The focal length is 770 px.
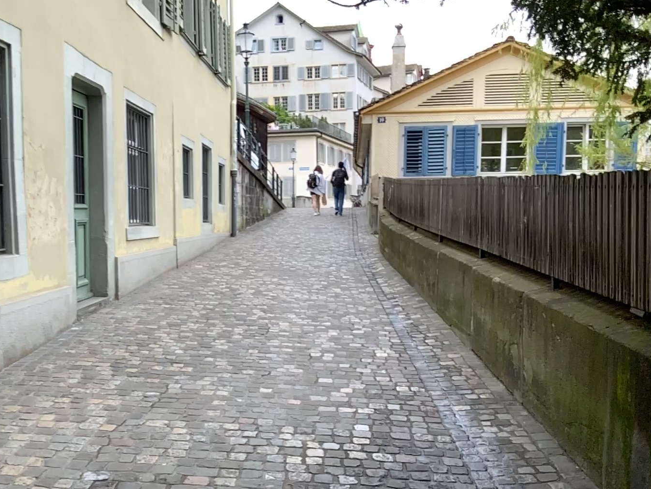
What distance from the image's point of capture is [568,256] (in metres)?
4.14

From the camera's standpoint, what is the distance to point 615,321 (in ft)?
11.2

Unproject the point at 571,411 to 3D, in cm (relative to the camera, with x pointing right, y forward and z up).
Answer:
(119, 376, -81)

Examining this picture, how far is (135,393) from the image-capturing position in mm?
4649

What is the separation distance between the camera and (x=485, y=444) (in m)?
4.01

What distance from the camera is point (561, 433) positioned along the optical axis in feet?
13.0

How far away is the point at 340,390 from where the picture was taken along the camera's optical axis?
4.91 m

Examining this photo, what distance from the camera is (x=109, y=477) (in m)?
3.36

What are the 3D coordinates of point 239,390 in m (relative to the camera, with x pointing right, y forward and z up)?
(-0.54, 4.82, -0.92)

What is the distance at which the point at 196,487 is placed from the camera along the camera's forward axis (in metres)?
3.31

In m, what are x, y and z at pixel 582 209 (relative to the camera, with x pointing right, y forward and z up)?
(1.26, 3.87, 0.17)

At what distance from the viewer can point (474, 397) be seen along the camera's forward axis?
4.87 meters
